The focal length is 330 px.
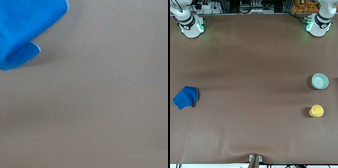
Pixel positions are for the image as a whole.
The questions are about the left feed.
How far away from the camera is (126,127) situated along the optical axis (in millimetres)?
641

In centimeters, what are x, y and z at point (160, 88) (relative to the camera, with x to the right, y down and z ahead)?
(14.5, 0.9, 62.6)

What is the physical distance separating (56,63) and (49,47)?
0.106 ft

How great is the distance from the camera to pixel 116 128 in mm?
642

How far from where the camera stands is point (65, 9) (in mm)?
551

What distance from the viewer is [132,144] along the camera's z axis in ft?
2.13

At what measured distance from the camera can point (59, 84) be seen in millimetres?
618

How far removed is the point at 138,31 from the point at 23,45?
20.7 centimetres

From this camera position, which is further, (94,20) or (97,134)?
(97,134)

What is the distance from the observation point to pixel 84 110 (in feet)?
2.07

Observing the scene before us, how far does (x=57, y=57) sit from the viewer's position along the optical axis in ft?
1.99

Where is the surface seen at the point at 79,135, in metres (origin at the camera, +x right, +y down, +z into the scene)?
(-0.009, 0.101, 0.643)

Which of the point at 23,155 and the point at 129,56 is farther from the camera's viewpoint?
the point at 23,155

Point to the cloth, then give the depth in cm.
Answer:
[14, 29], 51.5 cm

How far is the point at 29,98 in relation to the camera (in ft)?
2.04

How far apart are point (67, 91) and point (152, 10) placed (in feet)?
0.70

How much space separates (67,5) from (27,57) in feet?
0.37
